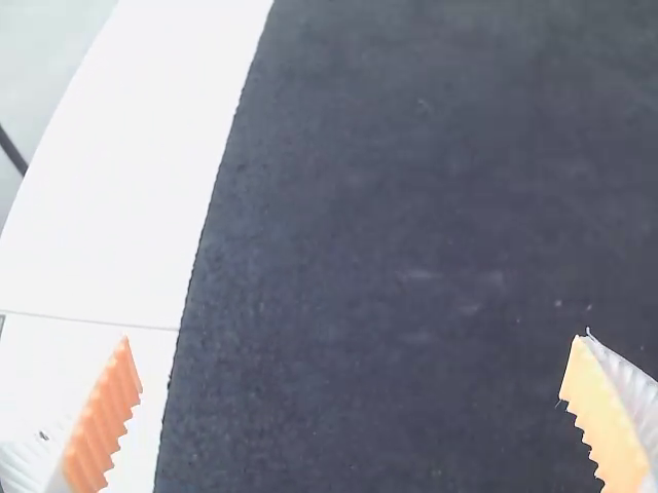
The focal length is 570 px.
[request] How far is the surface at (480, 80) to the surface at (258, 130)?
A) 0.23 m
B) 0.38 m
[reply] A)
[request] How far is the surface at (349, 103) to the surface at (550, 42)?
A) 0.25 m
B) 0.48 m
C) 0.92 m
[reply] A)
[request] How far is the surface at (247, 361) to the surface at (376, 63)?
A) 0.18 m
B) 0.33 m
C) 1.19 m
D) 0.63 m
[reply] B)
